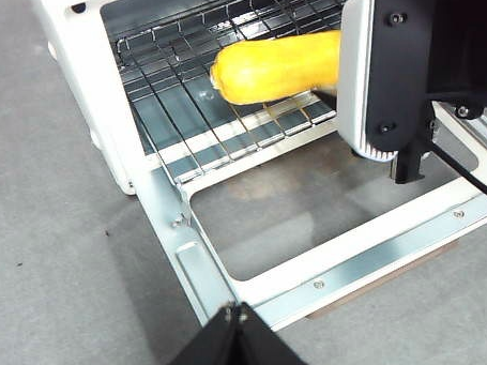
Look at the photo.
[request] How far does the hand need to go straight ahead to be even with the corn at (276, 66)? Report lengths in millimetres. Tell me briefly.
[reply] 229 mm in the pointing direction.
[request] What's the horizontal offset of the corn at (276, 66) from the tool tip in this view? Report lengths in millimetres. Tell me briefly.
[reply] Best guess: 26 mm to the right.
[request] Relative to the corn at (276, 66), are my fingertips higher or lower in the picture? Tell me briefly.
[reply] The fingertips are lower in the picture.
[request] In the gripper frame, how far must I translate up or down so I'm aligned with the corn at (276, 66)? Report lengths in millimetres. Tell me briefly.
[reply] A correction of 53 mm up.
